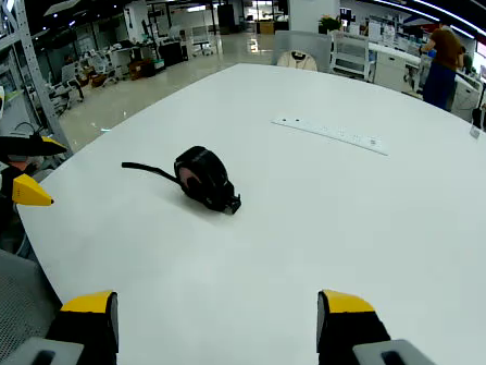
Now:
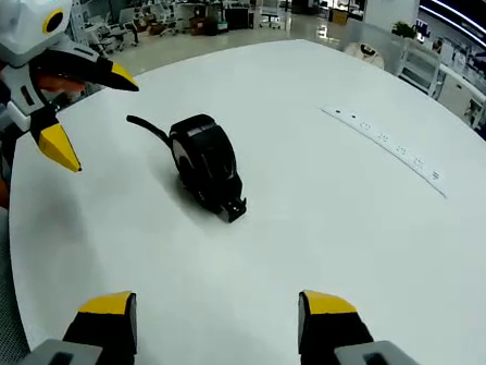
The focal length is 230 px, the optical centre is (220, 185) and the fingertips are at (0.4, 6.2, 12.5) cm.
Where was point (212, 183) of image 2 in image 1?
[216, 190]
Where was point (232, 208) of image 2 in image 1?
[231, 203]
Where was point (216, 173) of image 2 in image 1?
[218, 182]
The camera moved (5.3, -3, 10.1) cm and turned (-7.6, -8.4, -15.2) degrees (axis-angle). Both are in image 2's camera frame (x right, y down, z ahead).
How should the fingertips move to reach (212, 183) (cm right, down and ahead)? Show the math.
Match in image 1: (216, 190)
Lens distortion: small
With the camera's turn undone = (216, 190) rotated by (7.6, 8.4, 15.2) degrees = (252, 163)
Disparity in x = 252 - 212 = 40 px
Pixels from centre = 252 - 220 = 32 px
Depth = (focal length * move right - pixels from centre * move ahead) / disparity = (230 * 5.3 - 32 * 10.1) / 40 = (1219 - 323.2) / 40 = 895.8 / 40 = 22.4 cm
Right of the camera = (x - centre x) * depth / focal length = (212 - 220) * 22.4 / 230 = -0.8 cm
Down from the camera = (y - centre y) * depth / focal length = (183 - 185) * 22.4 / 230 = -0.2 cm
From the fingertips = (right, down, depth) - fingertips = (-0.8, -0.2, 22.4) - (0.4, 6.2, 12.5) = (-1.2, -6.4, 9.9) cm
Between the fingers? no
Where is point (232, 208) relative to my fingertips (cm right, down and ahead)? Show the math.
Match in image 1: (231, 203)
Lens distortion: small
With the camera's turn undone = (231, 203) rotated by (7.6, 8.4, 15.2) degrees = (264, 180)
Disparity in x = 264 - 232 = 32 px
Pixels from centre = 264 - 220 = 44 px
Depth = (focal length * move right - pixels from centre * move ahead) / disparity = (230 * 5.3 - 44 * 10.1) / 32 = (1219 - 444.4) / 32 = 774.6 / 32 = 24.2 cm
Right of the camera = (x - centre x) * depth / focal length = (232 - 220) * 24.2 / 230 = 1.3 cm
Down from the camera = (y - centre y) * depth / focal length = (208 - 185) * 24.2 / 230 = 2.4 cm
From the fingertips = (right, down, depth) - fingertips = (1.3, 2.4, 24.2) - (0.4, 6.2, 12.5) = (0.9, -3.8, 11.7) cm
Between the fingers? no
